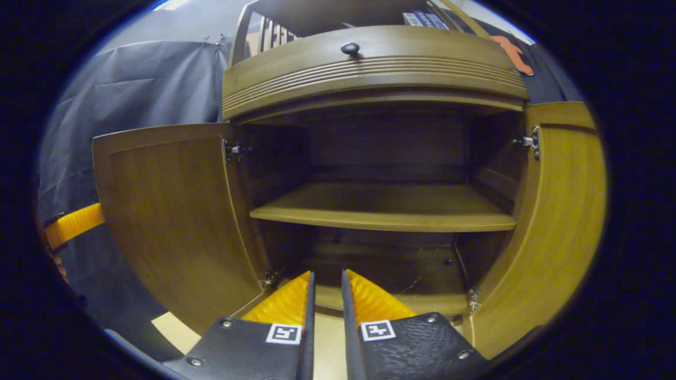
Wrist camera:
(1) If I drew a straight line from the surface at (462, 197) to the surface at (160, 228), how long would it be, in cm?
Solution: ~61.3 centimeters
(2) How far back from the lens is the surface at (160, 228), in cm?
Solution: ~19.4 centimeters
(3) From where the camera sits, does the surface at (401, 290) lie nearer than the surface at (449, 219)?
Solution: No
(4) Quick check: how far is the surface at (331, 69) from the surface at (367, 174), in cm?
Solution: ~40.2 centimeters
